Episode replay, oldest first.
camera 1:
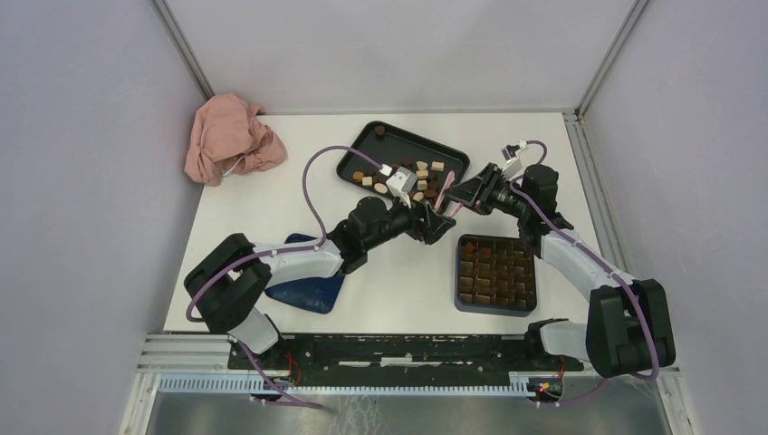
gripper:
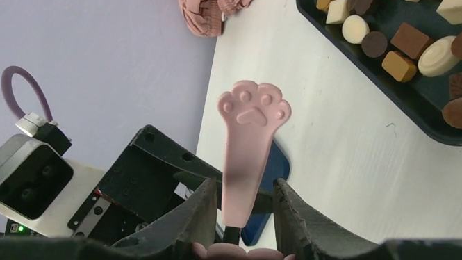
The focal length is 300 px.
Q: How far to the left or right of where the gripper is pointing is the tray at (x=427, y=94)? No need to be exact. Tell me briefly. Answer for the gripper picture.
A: Looks like 0.16 metres right.
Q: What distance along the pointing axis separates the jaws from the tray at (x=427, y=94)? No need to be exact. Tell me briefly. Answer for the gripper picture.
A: 0.13 metres forward.
